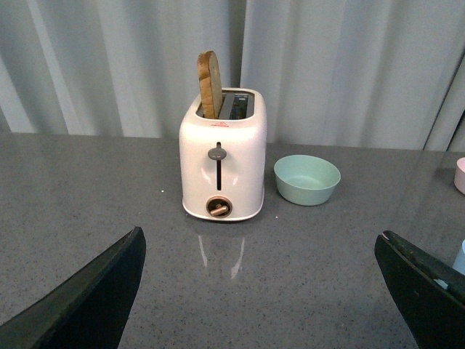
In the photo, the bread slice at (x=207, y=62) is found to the left of the gripper.
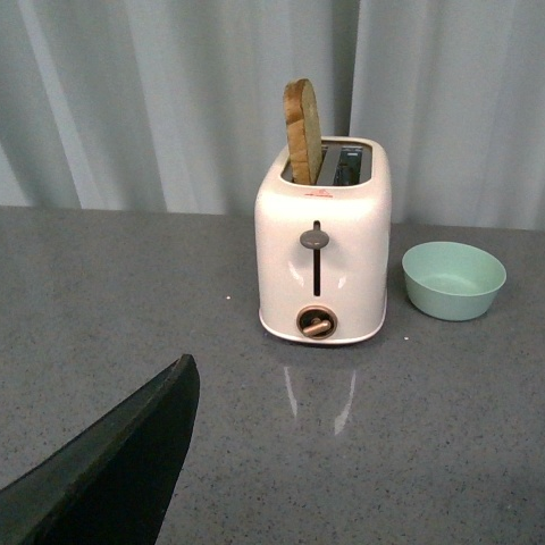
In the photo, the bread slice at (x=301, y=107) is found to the left of the gripper.
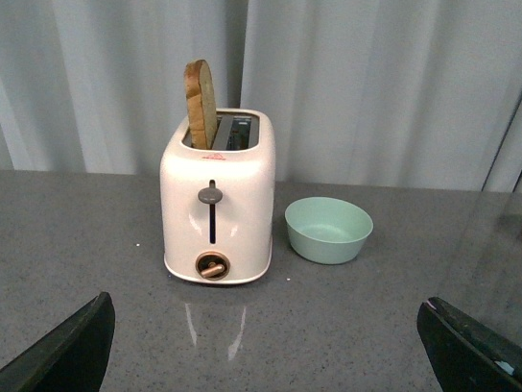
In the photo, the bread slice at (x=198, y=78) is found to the left of the gripper.
